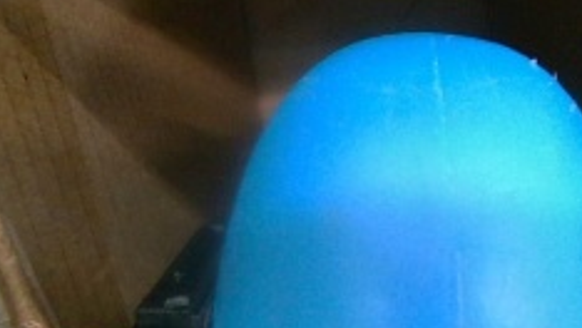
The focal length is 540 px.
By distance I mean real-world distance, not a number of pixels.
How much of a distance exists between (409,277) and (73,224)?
5.5cm

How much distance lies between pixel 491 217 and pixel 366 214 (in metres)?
0.015

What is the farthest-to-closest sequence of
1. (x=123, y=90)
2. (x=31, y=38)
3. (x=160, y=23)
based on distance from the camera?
(x=160, y=23)
(x=123, y=90)
(x=31, y=38)

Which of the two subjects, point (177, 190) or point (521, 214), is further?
point (177, 190)

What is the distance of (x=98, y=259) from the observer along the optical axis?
0.263 ft

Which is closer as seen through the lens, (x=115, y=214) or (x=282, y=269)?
(x=282, y=269)

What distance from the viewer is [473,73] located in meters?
0.076

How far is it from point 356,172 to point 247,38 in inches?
5.89

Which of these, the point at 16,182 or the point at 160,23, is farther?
the point at 160,23

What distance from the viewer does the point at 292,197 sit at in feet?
0.234

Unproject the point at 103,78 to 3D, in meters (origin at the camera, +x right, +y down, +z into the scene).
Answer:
(-0.033, -0.015, 0.103)

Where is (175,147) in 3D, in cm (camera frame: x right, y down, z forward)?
(-2.7, -0.3, 13.2)

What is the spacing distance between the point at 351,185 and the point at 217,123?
3.99 inches

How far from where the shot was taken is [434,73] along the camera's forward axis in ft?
0.249

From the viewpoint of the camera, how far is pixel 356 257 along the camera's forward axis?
65 millimetres

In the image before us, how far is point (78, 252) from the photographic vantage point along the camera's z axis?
8.9 centimetres

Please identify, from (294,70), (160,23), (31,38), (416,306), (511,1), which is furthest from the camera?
(294,70)

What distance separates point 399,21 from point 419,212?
0.153 meters

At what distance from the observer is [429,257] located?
6.3cm

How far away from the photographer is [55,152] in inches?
3.41

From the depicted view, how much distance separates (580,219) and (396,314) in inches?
1.09

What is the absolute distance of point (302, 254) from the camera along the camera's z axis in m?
0.068

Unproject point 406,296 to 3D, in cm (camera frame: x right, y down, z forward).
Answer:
(1.4, 1.6, 6.2)
